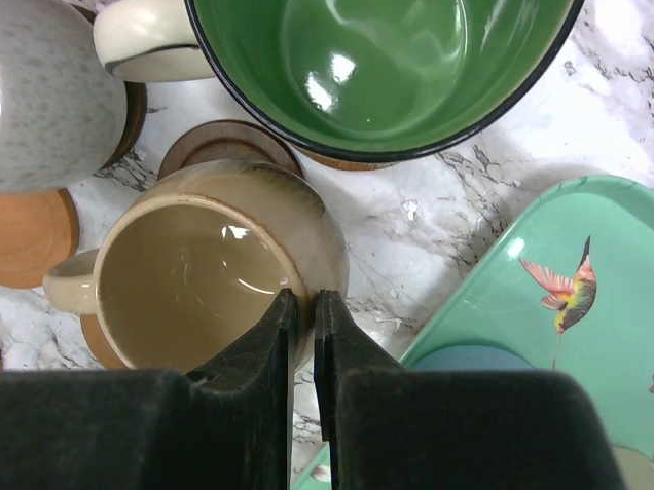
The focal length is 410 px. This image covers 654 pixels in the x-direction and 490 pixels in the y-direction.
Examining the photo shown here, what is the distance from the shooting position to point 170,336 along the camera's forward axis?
18.3 centimetres

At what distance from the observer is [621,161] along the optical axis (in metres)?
0.216

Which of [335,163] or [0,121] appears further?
[335,163]

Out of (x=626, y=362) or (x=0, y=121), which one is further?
(x=626, y=362)

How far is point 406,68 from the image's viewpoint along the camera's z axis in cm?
20.6

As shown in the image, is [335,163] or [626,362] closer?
[335,163]

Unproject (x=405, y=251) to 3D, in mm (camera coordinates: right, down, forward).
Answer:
(46, 4, 240)

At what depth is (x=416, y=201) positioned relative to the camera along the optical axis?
9.12 inches

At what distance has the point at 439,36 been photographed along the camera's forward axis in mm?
199

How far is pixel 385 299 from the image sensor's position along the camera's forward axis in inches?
9.79

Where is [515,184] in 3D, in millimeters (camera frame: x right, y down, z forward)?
(105, -34, 224)

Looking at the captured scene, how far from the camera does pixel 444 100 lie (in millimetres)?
203

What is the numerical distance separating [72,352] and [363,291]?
208 mm

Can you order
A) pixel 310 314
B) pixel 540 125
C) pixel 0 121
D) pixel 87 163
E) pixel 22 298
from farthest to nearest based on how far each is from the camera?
pixel 22 298
pixel 540 125
pixel 87 163
pixel 0 121
pixel 310 314

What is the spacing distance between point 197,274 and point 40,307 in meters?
0.153

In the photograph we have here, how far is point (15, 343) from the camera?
281 millimetres

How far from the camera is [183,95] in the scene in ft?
0.747

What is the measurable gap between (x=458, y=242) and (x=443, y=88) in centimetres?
8.6

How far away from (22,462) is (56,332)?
11.77 inches

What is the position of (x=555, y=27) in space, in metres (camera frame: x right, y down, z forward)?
(0.056, -0.054, 0.099)

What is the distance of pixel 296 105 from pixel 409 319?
143 millimetres

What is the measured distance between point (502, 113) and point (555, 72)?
0.139 m

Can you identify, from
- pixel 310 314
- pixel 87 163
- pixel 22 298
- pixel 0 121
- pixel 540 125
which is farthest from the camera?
pixel 22 298
